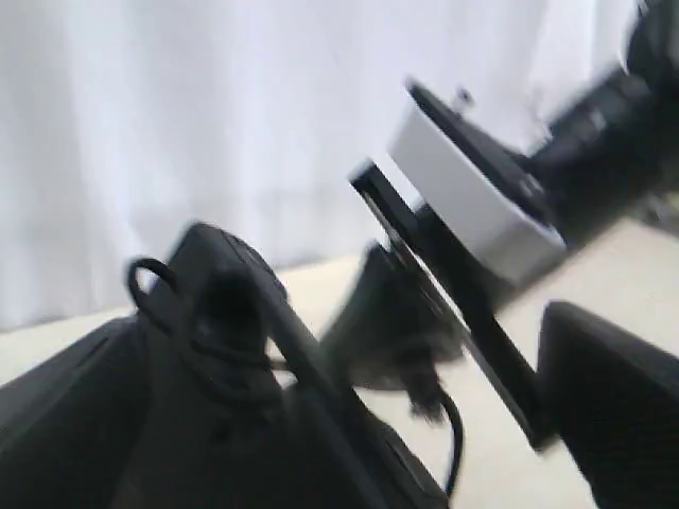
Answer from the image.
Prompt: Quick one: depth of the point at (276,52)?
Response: 614 millimetres

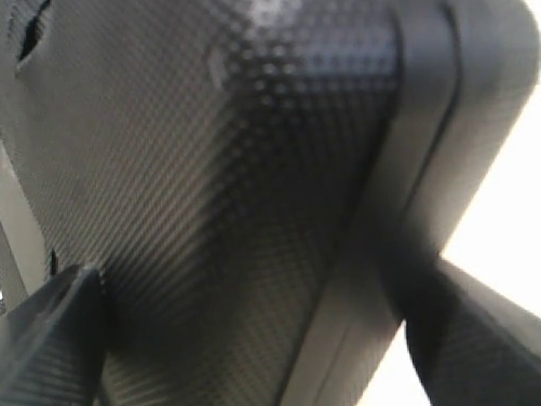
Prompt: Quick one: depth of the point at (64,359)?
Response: 95 millimetres

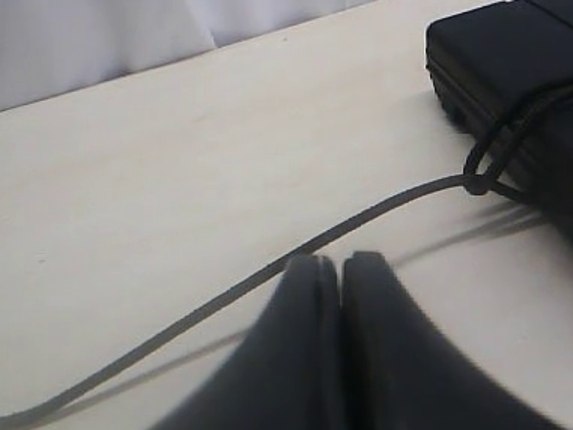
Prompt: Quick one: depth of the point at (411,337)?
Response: 88 millimetres

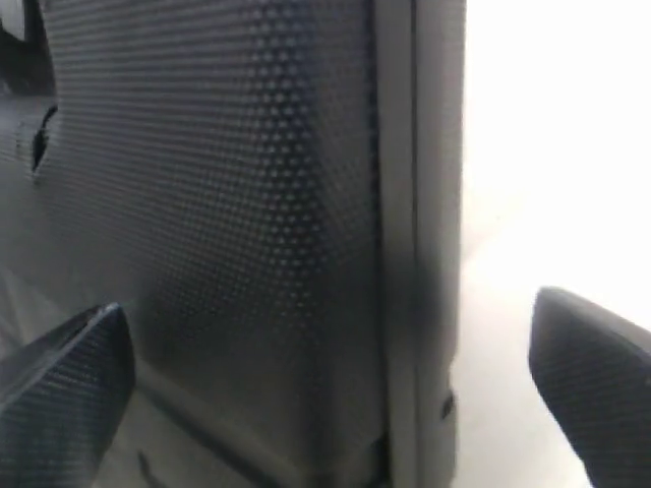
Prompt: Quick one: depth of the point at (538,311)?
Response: 117 millimetres

